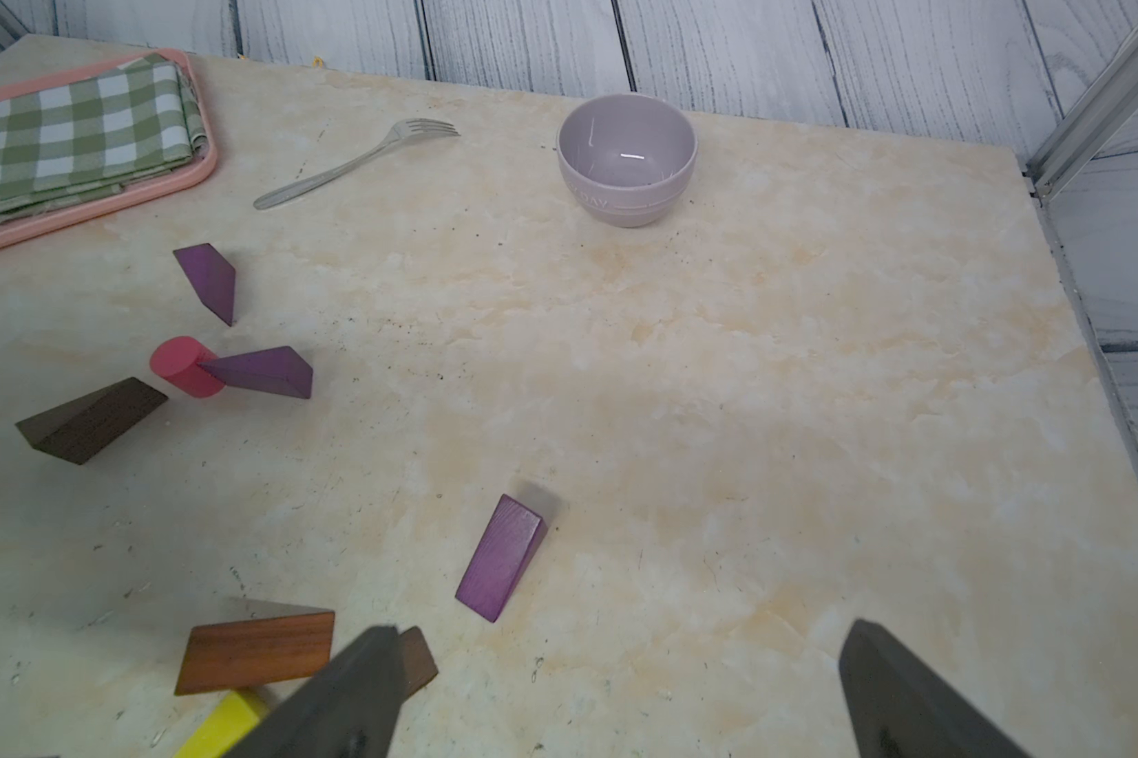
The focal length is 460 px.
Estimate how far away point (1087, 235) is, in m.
0.409
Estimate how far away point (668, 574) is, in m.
0.282
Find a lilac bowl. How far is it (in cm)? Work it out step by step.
Location: (624, 137)
Opposite edges: (558, 139), (690, 177)
Span in pixels = √((690 − 558)² + (177 − 139)²) = 137 px
Actual span ≈ 11.2 cm
Distance from the camera = focal length × actual span / span in pixels = 460 × 11.2 / 137 = 37.6 cm
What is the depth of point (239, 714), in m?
0.235
